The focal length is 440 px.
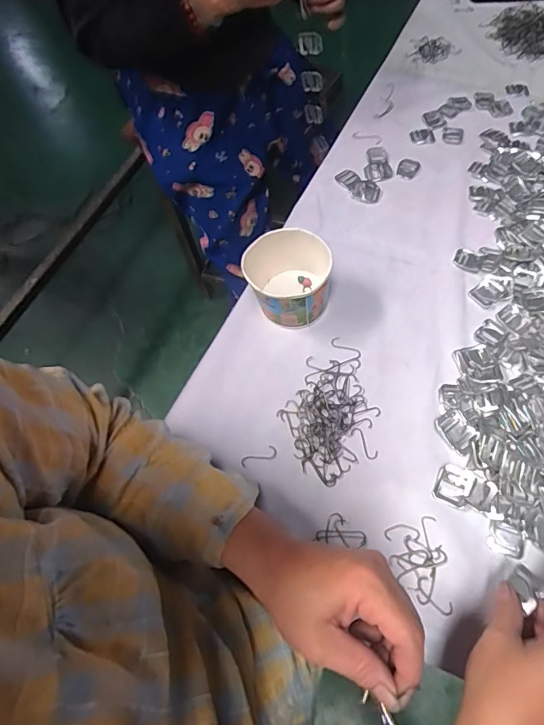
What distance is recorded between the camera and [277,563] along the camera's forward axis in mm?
300

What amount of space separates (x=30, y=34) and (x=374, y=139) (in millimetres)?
2427

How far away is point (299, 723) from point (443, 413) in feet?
1.07

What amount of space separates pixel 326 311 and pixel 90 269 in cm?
132.7

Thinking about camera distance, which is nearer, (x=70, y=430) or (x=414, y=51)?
(x=70, y=430)

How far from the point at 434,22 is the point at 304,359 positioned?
28.45 inches

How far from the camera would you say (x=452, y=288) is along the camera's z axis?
49.4cm

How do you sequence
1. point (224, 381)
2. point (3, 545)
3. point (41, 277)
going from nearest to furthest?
point (3, 545), point (224, 381), point (41, 277)

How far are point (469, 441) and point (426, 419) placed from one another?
45 millimetres

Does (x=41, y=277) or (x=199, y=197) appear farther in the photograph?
(x=41, y=277)

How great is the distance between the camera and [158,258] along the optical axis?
1.53 metres

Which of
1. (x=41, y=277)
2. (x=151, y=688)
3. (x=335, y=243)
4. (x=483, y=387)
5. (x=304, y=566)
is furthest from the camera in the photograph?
(x=41, y=277)

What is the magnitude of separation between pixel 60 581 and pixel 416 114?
2.334 ft

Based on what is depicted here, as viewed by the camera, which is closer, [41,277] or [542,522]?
[542,522]

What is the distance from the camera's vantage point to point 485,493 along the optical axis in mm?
386

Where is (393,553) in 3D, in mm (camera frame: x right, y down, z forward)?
(111, 168, 384)

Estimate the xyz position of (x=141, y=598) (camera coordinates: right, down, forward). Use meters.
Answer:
(-0.068, 0.128, 0.261)

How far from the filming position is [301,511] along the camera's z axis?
41.0cm

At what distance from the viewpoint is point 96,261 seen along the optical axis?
5.303ft

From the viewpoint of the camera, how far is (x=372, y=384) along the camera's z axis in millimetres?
459

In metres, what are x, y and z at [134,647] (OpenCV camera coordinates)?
(-0.069, 0.149, 0.253)

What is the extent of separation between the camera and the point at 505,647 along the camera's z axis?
27.6 centimetres

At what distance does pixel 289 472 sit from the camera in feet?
1.42
